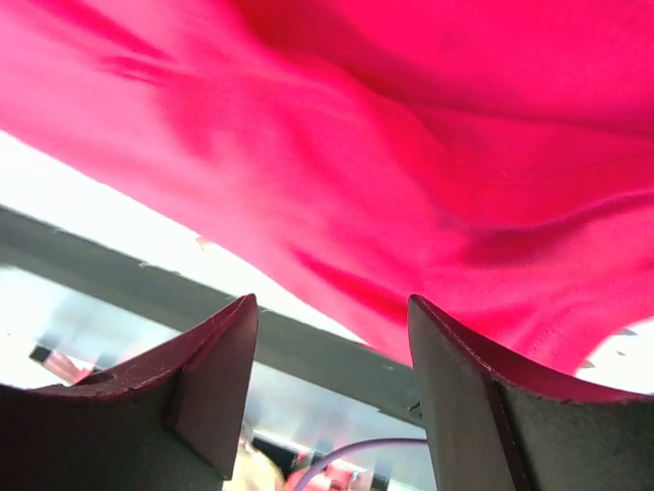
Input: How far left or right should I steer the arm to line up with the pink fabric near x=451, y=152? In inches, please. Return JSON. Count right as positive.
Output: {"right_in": 1.6}
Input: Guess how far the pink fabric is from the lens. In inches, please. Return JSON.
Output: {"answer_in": 5.3}
